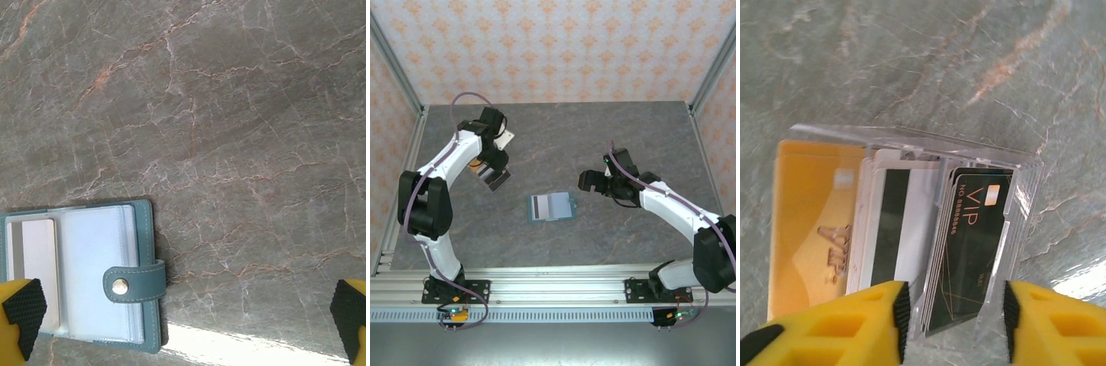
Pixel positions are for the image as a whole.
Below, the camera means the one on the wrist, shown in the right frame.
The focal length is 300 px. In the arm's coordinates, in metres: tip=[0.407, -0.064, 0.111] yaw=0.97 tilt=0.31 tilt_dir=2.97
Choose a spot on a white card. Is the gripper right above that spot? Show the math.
White card: at (895, 228)
Spot straight below the gripper: (971, 233)
Error right in the picture: about -0.035 m
Error up in the picture: about 0.006 m
Picture right, in the arm's axes = (cos(yaw), sin(yaw)) = (cos(0.97), sin(0.97)) = (0.565, 0.825)
Picture up, in the arm's axes = (-sin(yaw), cos(yaw)) = (-0.825, 0.565)
Move = error right * picture right + error up * picture up = -0.035 * (0.565, 0.825) + 0.006 * (-0.825, 0.565) = (-0.025, -0.025) m
Target = tip + move = (0.407, -0.064) + (-0.025, -0.025) = (0.382, -0.089) m
Distance to move = sqrt((-0.025)^2 + (-0.025)^2) = 0.035 m
Lined up (within 0.02 m)? 0.035 >= 0.02, so no
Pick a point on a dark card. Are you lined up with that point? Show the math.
Dark card: at (967, 251)
Spot straight below the gripper: (971, 233)
Error right in the picture: about -0.002 m
Error up in the picture: about -0.009 m
Picture right, in the arm's axes = (cos(yaw), sin(yaw)) = (cos(0.97), sin(0.97)) = (0.565, 0.825)
Picture up, in the arm's axes = (-sin(yaw), cos(yaw)) = (-0.825, 0.565)
Move = error right * picture right + error up * picture up = -0.002 * (0.565, 0.825) + (-0.009) * (-0.825, 0.565) = (0.006, -0.007) m
Target = tip + move = (0.407, -0.064) + (0.006, -0.007) = (0.413, -0.071) m
Distance to move = sqrt(0.006^2 + (-0.007)^2) = 0.009 m
Lined up (within 0.02 m)? 0.009 < 0.02, so yes
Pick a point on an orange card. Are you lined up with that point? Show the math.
Orange card: at (807, 228)
Spot straight below the gripper: (971, 233)
Error right in the picture: about -0.075 m
Error up in the picture: about 0.008 m
Picture right, in the arm's axes = (cos(yaw), sin(yaw)) = (cos(0.97), sin(0.97)) = (0.565, 0.825)
Picture up, in the arm's axes = (-sin(yaw), cos(yaw)) = (-0.825, 0.565)
Move = error right * picture right + error up * picture up = -0.075 * (0.565, 0.825) + 0.008 * (-0.825, 0.565) = (-0.049, -0.057) m
Target = tip + move = (0.407, -0.064) + (-0.049, -0.057) = (0.358, -0.121) m
Distance to move = sqrt((-0.049)^2 + (-0.057)^2) = 0.075 m
Lined up (within 0.02 m)? 0.075 >= 0.02, so no
